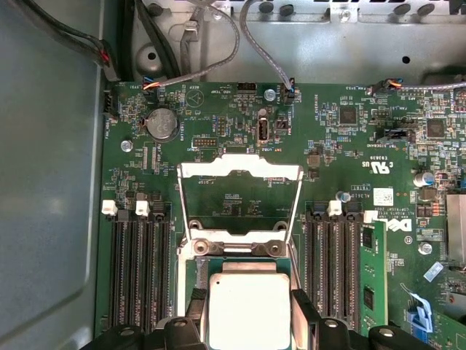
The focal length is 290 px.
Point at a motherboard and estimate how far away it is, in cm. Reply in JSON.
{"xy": [377, 233], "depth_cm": 16.0}
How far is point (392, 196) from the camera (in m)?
0.186
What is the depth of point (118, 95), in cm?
19.4
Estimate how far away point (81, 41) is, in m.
0.149
